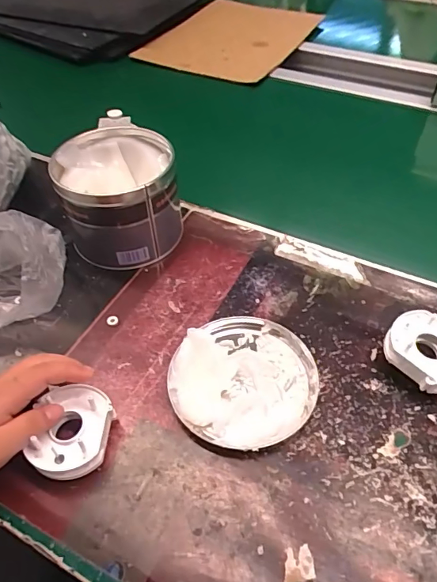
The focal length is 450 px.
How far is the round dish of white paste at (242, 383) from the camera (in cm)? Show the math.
Opposite edges: (166, 383), (319, 383)
Physical size ≈ 13.4 cm
Apparent size = 319 - 166 = 153 px
Depth = focal length · physical size / apparent size = 450 · 13.4 / 153 = 39.4 cm
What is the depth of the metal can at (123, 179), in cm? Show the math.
Opposite edges: (115, 108), (115, 270)
Physical size ≈ 18.2 cm
Apparent size = 270 - 108 = 162 px
Depth = focal length · physical size / apparent size = 450 · 18.2 / 162 = 50.6 cm
